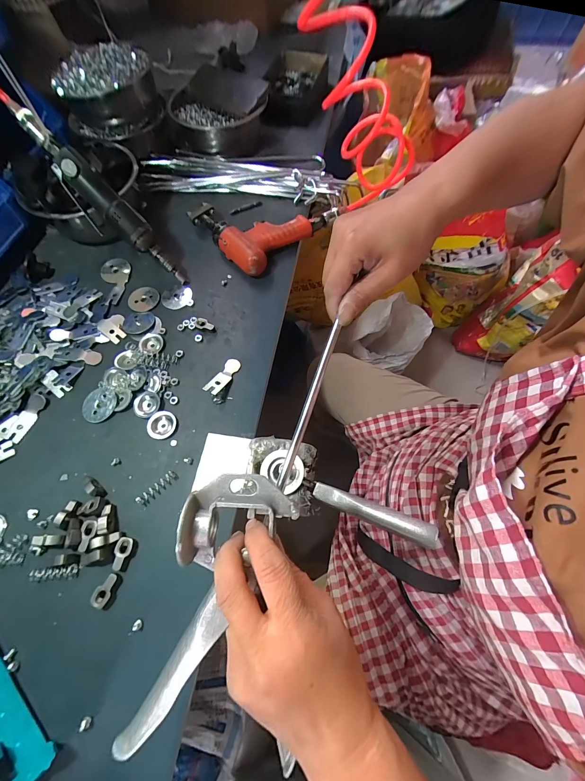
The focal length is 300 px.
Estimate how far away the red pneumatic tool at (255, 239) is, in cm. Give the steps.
Opposite edges: (188, 214), (335, 218)
True size parallel to the image plane ~ 25.1 cm
Apparent size = sqrt((335 - 188)**2 + (218 - 214)**2) = 147 px
Distance = focal length * true size / apparent size = 300 * 25.1 / 147 = 51.2 cm
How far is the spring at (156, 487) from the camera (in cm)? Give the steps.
Opposite edges: (138, 504), (175, 472)
True size parallel to the image plane ~ 5.7 cm
Apparent size = sqrt((175 - 138)**2 + (504 - 472)**2) = 49 px
Distance = focal length * true size / apparent size = 300 * 5.7 / 49 = 34.9 cm
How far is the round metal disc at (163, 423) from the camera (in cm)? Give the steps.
Opposite edges: (146, 425), (177, 425)
True size parallel to the image plane ~ 3.9 cm
Apparent size = 177 - 146 = 31 px
Distance = focal length * true size / apparent size = 300 * 3.9 / 31 = 37.7 cm
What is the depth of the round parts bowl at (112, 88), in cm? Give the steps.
Opposite edges: (51, 88), (156, 88)
True size parallel to the image plane ~ 19.4 cm
Apparent size = 156 - 51 = 105 px
Distance = focal length * true size / apparent size = 300 * 19.4 / 105 = 55.4 cm
